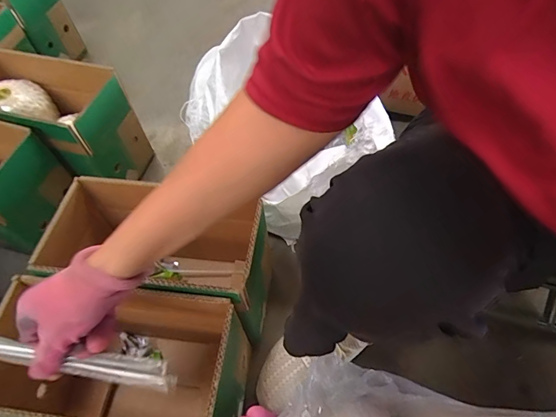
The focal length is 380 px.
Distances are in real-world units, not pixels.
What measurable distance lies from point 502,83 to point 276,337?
20.74 inches

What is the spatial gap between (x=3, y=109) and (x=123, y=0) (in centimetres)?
61.3

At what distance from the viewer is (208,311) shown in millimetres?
485

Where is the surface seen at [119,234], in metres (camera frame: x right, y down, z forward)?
(-0.135, 0.021, 0.331)

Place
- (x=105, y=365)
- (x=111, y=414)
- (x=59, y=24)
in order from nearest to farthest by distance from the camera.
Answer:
(x=105, y=365), (x=111, y=414), (x=59, y=24)

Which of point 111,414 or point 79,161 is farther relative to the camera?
point 79,161

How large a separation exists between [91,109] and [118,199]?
153 mm

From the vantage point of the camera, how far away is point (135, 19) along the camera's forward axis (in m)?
1.095

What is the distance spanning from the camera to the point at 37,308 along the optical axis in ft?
1.103

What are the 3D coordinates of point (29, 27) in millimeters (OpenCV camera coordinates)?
(-544, -397, 833)

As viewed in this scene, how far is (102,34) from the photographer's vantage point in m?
1.072

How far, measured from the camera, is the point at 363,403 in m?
0.414

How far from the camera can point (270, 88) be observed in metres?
0.303

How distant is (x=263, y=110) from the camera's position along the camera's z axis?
0.316m

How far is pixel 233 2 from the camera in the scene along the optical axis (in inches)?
43.30

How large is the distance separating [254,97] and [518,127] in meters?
0.191

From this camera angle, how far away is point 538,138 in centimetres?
21.8

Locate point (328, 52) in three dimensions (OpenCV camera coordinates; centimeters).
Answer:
(3.5, -10.8, 25.9)

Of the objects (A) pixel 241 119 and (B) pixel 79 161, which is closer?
(A) pixel 241 119

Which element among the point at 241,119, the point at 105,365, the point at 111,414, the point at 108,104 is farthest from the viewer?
the point at 108,104

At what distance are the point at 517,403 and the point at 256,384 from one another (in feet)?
1.318

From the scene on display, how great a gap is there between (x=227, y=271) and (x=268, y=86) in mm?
440

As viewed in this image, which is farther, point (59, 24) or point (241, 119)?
point (59, 24)
